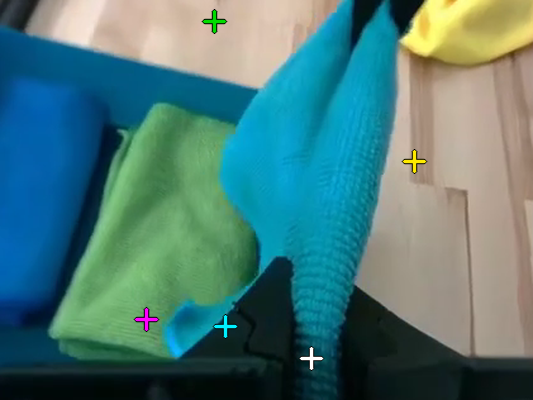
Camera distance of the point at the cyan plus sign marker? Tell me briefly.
6.8 cm.
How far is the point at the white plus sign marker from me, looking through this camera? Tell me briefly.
The camera is 7.1 cm from the point at the white plus sign marker.
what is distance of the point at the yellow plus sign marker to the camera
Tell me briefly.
31.1 cm, roughly.
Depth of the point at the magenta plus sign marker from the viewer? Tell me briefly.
Its depth is about 21.7 cm.
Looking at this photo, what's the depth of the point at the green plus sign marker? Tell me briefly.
Maybe 35.0 cm.
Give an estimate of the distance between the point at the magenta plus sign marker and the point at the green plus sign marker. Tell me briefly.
Straight line: 25.4 cm.
